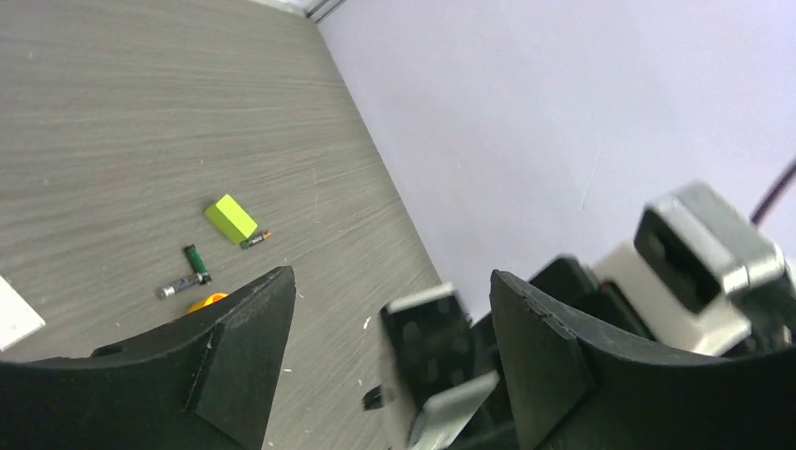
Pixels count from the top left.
Give an estimate of the overall length of the lime-green block. Give it in centimeters. Roughly is fine.
Answer:
~5 centimetres
Does a 1.7 centimetres opening suffice to grasp the lime-green block across its width? Write 1 for yes and 0 for no.
Answer:
0
